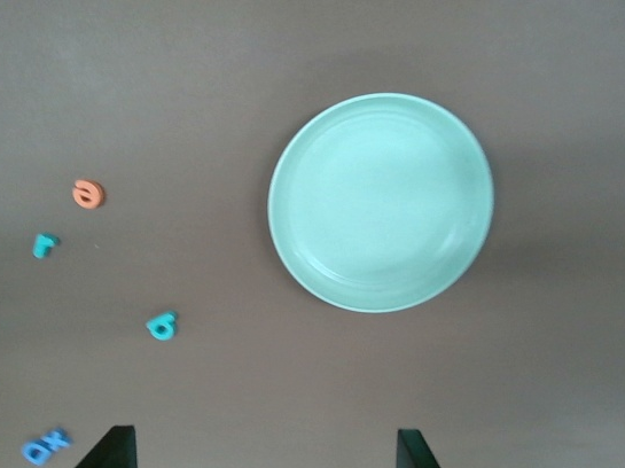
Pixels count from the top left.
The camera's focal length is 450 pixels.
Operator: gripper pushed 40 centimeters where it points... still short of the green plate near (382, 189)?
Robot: nope
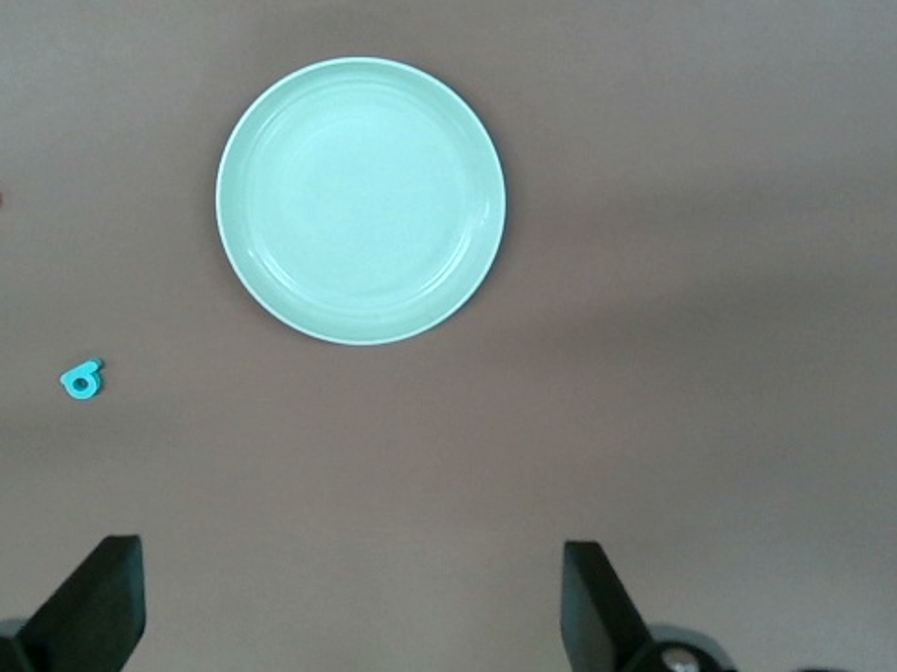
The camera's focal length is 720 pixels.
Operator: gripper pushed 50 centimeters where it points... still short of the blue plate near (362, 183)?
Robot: nope
